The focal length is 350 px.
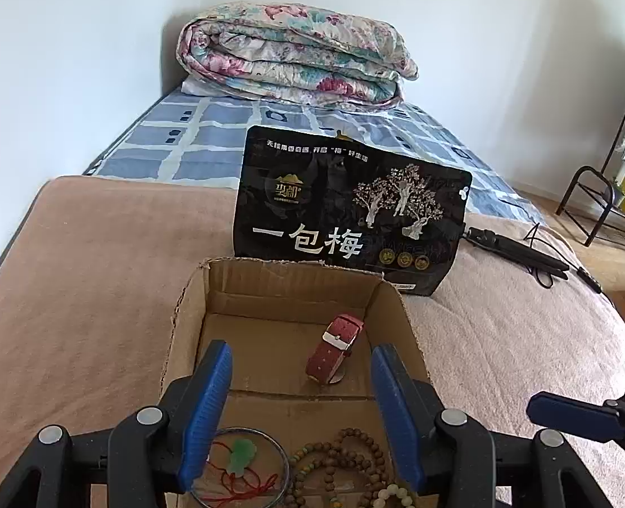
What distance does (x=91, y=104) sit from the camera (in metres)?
0.478

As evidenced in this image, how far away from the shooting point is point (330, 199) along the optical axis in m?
0.330

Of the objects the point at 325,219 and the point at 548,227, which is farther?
the point at 548,227

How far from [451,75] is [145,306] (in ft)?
5.441

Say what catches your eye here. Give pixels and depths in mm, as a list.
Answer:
- open cardboard box [185,335]: 233 mm
- black snack bag [349,211]: 338 mm
- folded floral quilt [298,53]: 900 mm
- red watch [335,349]: 235 mm

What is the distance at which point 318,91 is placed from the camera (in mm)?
982

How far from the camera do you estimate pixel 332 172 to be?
321mm

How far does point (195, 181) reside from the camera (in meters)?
0.511

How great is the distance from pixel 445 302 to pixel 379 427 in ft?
0.638

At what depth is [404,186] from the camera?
328mm

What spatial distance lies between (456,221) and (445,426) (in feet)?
1.016

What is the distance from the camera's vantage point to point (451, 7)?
3.913 feet

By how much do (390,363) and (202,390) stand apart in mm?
57

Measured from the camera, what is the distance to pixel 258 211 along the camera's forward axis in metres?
0.323

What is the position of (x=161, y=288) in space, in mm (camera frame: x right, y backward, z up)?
(-147, -315, -34)

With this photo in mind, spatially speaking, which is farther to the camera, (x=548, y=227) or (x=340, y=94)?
(x=340, y=94)

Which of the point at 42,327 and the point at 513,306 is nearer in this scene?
the point at 42,327

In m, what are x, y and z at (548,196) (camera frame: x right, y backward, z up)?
(1.569, -1.892, 0.390)
